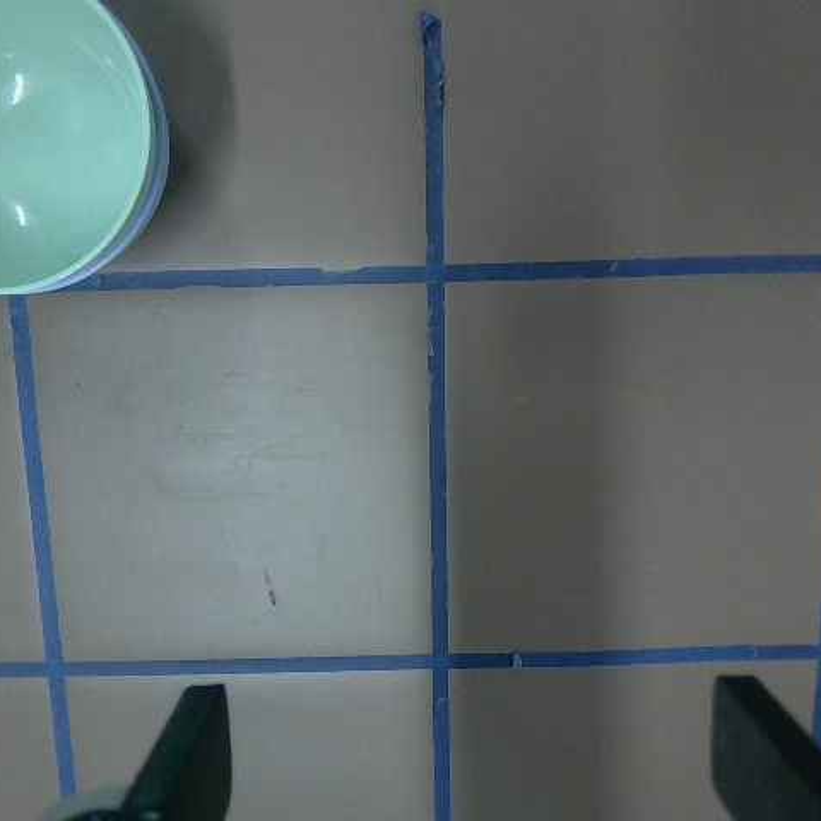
Ignoring sideways offset, the green bowl located at 5,158 is ahead of the fingertips along the tool axis by 284 mm.
Measured against the claw, the green bowl located at 5,158 lies left.
To bring the jaws onto the green bowl located at 5,158 vertically in the wrist view, the gripper should travel 164 mm up.
